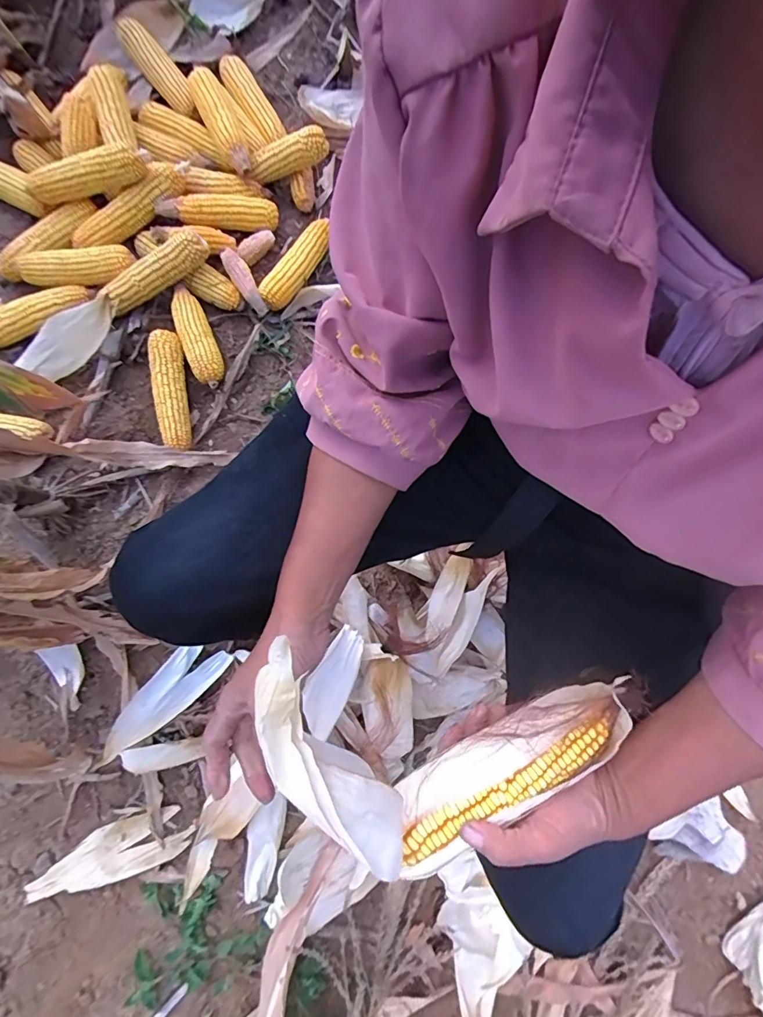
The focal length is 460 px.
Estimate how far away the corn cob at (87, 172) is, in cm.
76.4
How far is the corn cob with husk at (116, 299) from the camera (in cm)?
74.7
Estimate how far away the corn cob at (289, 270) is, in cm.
84.0
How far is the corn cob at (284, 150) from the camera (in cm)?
82.6
